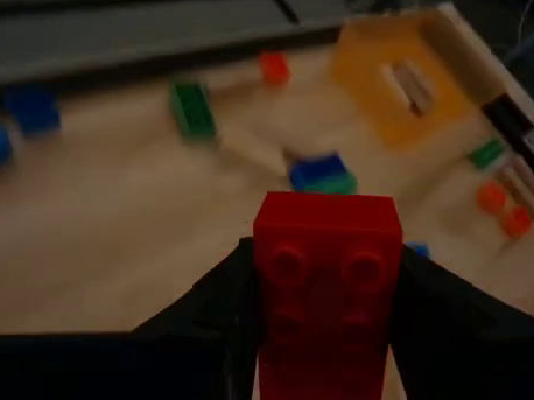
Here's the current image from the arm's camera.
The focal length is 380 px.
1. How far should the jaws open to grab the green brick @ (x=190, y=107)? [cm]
3.8 centimeters
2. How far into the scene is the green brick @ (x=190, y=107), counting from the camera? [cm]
39.1 centimeters
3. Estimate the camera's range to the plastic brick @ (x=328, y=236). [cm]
8.0 centimeters
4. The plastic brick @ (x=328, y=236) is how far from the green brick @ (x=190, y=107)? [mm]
344 millimeters
